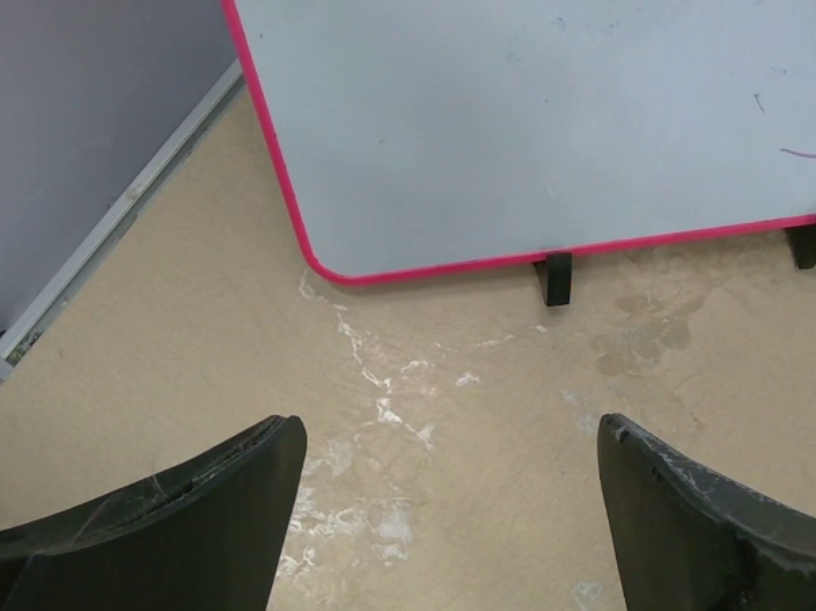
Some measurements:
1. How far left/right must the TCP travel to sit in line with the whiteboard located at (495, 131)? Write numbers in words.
right: sixteen millimetres
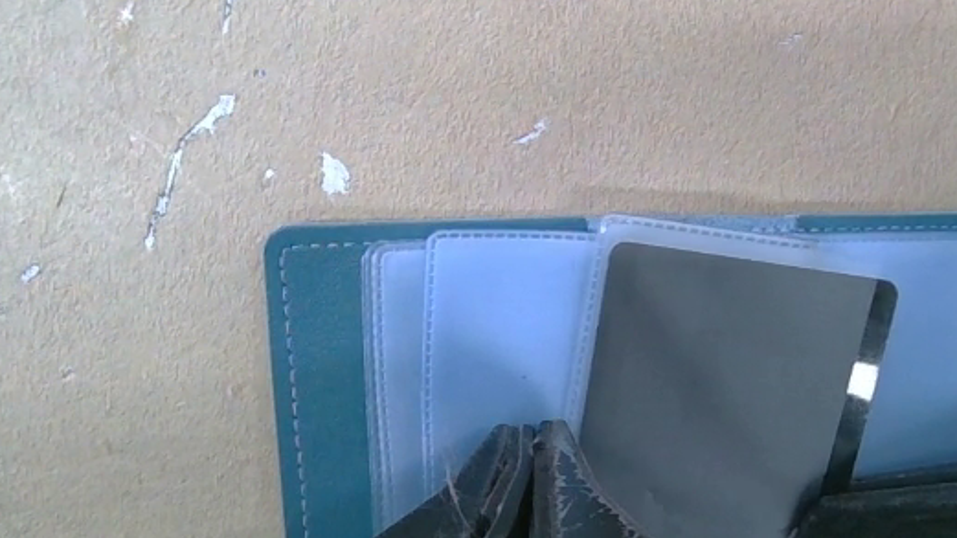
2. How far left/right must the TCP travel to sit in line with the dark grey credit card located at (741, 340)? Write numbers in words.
right: forty-one millimetres
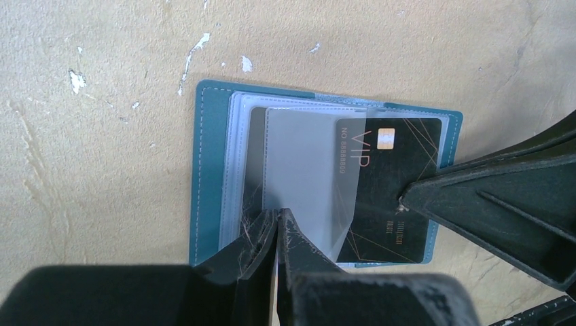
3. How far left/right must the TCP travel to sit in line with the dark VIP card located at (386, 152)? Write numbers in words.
right: sixty-two millimetres
